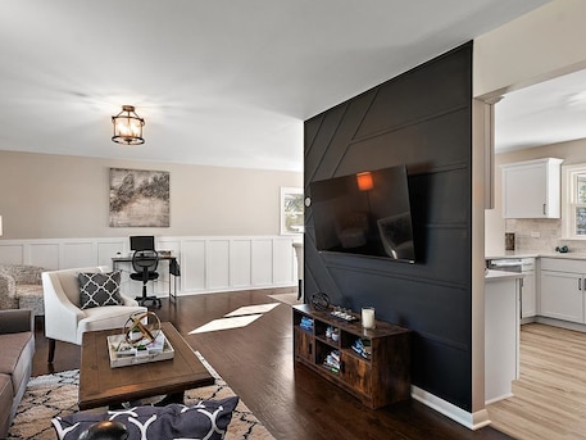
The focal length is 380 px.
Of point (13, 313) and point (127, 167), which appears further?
point (127, 167)

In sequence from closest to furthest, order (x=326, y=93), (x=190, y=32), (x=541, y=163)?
(x=190, y=32), (x=326, y=93), (x=541, y=163)

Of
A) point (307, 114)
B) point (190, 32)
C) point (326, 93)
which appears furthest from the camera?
point (307, 114)

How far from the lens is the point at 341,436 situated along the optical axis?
94.8 inches

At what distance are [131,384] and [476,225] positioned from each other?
232 cm

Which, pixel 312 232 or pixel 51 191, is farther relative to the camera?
pixel 51 191

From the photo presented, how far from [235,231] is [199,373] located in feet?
17.9

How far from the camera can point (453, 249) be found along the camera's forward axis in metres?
2.72

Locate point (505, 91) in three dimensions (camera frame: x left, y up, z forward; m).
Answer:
(-1.31, 0.80, 2.50)

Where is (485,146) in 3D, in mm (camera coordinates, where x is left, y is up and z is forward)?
(-1266, 484, 2650)

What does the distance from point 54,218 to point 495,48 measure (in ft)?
20.5

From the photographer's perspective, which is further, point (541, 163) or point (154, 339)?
point (541, 163)

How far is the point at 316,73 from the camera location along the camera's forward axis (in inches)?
120

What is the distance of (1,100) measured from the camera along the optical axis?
337cm

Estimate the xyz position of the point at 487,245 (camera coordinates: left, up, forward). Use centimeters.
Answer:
(-306, -41, 631)

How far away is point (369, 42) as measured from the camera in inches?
102

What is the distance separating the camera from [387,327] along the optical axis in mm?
3052

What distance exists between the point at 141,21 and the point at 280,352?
3.16 m

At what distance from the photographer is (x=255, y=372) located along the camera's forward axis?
338cm

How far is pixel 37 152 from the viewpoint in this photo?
5707 mm

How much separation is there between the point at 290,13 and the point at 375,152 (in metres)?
1.56

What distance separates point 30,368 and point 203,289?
13.6ft

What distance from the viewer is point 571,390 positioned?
319 centimetres
